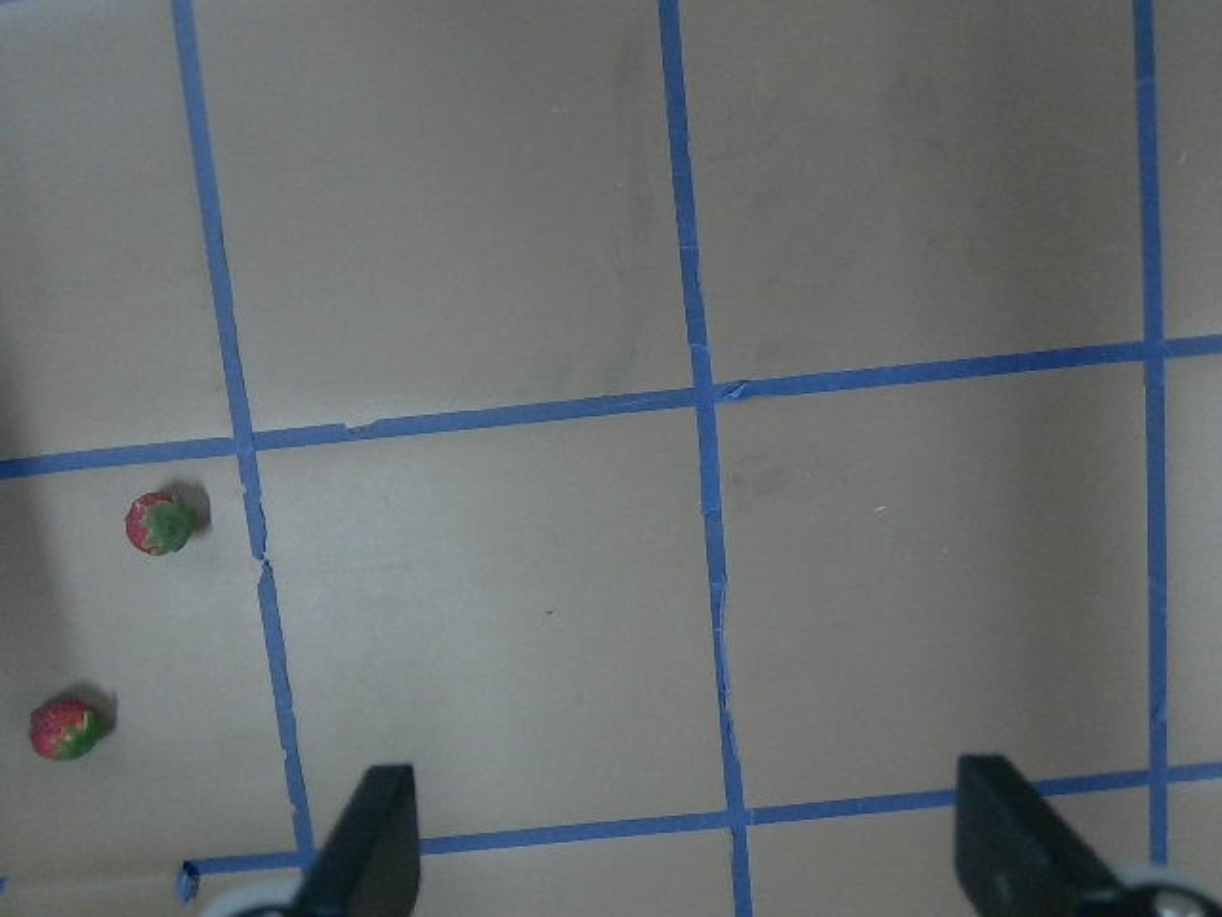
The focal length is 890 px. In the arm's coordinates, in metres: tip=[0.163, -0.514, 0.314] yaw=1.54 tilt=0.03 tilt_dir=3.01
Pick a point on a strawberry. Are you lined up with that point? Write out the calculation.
Strawberry: at (159, 516)
Spot straight below the gripper: (640, 528)
Error right in the image ≈ -0.244 m
Error up in the image ≈ 0.016 m
Image right, in the arm's axes = (cos(yaw), sin(yaw)) = (cos(1.54), sin(1.54)) = (0.031, 1.000)
Image up, in the arm's axes = (-sin(yaw), cos(yaw)) = (-1.000, 0.031)
Move = error right · image right + error up · image up = -0.244 · (0.031, 1.000) + 0.016 · (-1.000, 0.031) = (-0.024, -0.244) m
Target = tip + move = (0.163, -0.514) + (-0.024, -0.244) = (0.139, -0.758) m
Distance to move = √((-0.024)² + (-0.244)²) = 0.245 m
Lined up (within 0.02 m)? 0.245 ≥ 0.02, so no
